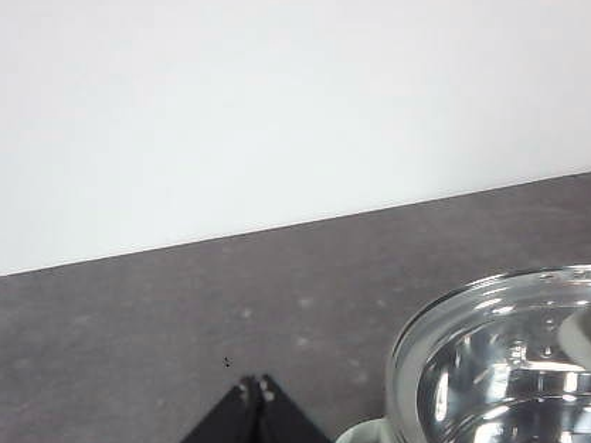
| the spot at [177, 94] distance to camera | 30.7 in |
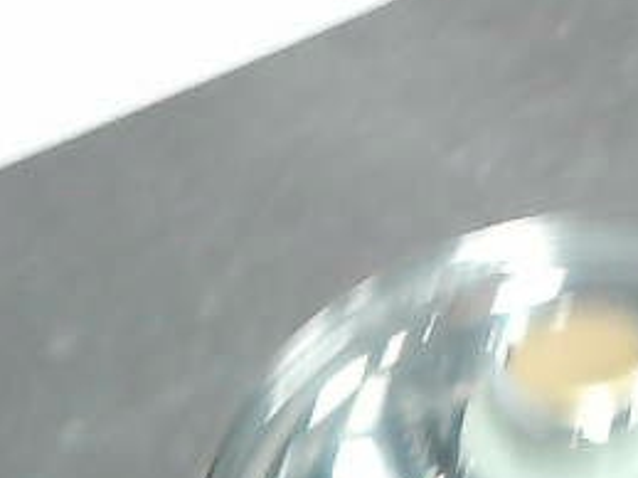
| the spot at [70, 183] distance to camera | 30.3 in |
